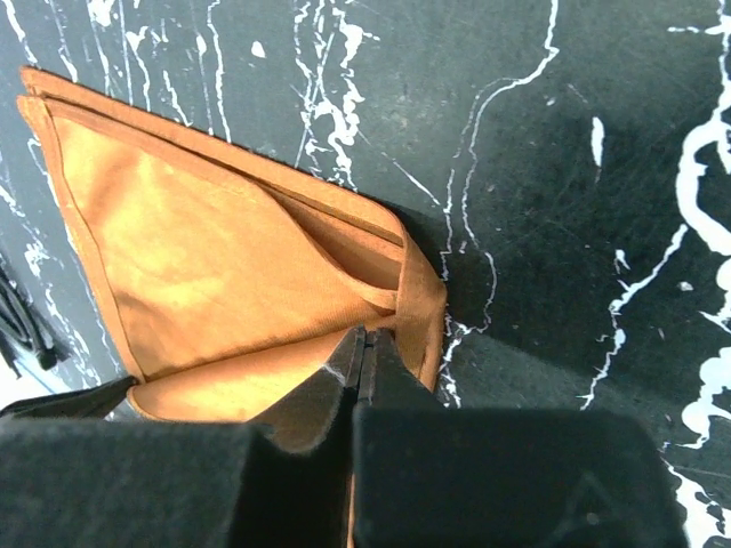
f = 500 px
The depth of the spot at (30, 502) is 31 millimeters.
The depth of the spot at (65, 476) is 32 millimeters.
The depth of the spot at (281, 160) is 168 millimeters.
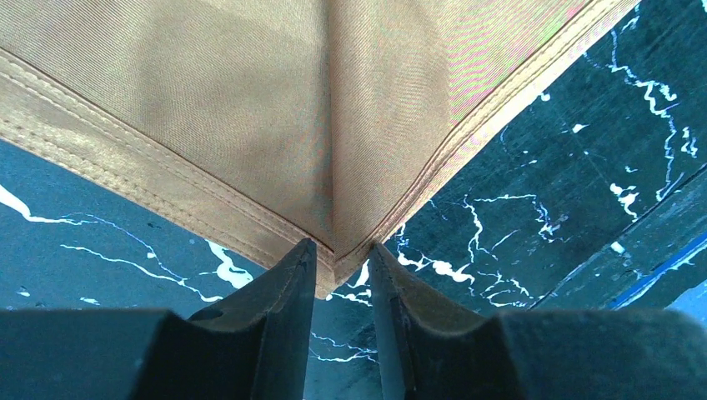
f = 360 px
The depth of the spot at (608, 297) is 267 millimeters.
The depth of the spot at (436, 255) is 196 millimeters.
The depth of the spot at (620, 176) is 197 millimeters.
